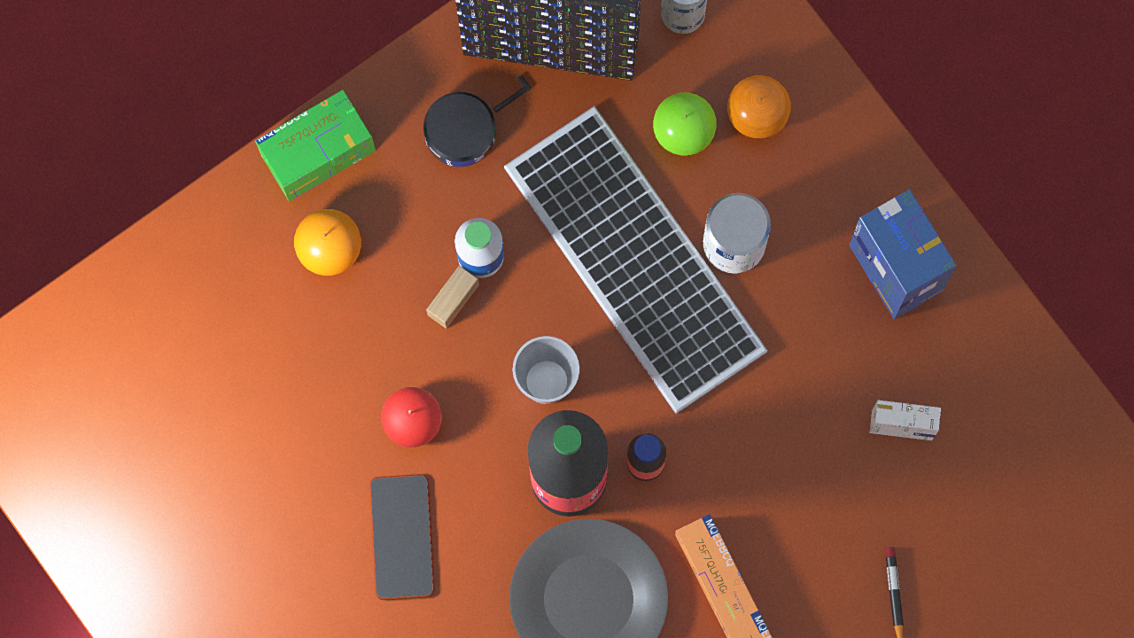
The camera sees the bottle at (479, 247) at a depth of 3.81 m.
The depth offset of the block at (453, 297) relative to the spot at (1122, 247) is -0.91 m.
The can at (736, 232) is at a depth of 3.81 m.
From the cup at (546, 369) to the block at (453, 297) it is 0.14 m.
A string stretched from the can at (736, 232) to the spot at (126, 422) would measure 0.75 m.
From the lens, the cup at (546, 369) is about 3.89 m away.
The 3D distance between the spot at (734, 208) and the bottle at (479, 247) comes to 0.30 m.
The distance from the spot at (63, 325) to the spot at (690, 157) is 0.77 m.
